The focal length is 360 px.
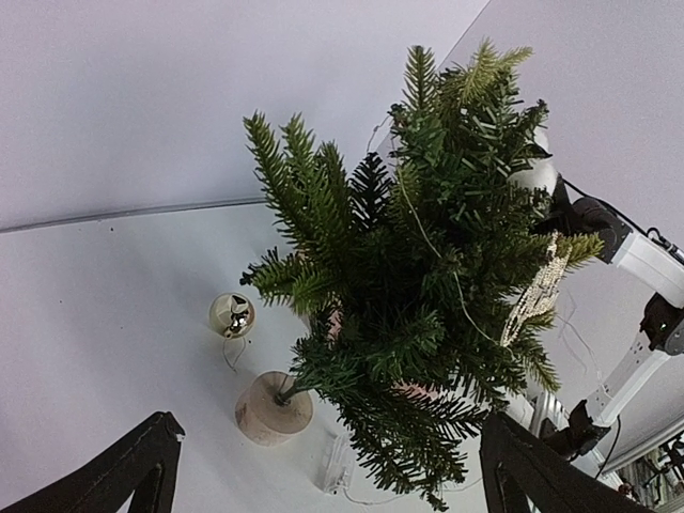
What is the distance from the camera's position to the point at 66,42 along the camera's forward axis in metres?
0.257

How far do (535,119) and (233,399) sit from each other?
15.44 inches

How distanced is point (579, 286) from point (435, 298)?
711 mm

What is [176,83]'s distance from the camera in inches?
15.71

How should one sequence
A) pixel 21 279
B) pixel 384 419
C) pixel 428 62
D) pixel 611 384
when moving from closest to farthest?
pixel 428 62, pixel 384 419, pixel 21 279, pixel 611 384

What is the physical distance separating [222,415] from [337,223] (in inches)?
11.35

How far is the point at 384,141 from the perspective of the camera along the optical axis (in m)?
0.893

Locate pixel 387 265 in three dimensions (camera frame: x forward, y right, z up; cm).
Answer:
(18.0, 2.7, -0.8)

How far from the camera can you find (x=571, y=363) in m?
0.706

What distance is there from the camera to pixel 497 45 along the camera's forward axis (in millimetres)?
677

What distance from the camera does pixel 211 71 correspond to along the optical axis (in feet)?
1.374

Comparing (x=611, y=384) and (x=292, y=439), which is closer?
(x=292, y=439)

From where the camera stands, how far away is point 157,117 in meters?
0.416

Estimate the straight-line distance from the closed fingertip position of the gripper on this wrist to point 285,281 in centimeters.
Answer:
9.2

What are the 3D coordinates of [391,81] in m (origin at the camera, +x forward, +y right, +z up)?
(0.703, 0.124, 0.354)

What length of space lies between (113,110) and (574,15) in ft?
2.873

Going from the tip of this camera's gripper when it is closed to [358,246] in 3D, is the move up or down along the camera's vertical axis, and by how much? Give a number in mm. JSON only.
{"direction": "up", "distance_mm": 55}

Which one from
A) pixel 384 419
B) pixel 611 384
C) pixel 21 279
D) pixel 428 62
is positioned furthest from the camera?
pixel 611 384

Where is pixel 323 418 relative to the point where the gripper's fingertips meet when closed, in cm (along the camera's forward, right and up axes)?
(33.4, -1.2, -16.0)

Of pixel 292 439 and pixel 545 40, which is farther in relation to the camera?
pixel 545 40

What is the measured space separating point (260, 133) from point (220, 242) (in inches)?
16.71

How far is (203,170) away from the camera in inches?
21.93

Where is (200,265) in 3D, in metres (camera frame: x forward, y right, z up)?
(0.495, -0.188, -0.022)

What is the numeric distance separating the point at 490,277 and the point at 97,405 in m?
0.359

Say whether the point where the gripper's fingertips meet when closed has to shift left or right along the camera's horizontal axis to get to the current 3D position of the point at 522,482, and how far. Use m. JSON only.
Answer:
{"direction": "right", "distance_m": 0.046}

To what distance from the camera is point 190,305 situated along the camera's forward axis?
440 mm

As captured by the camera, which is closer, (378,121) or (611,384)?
(611,384)
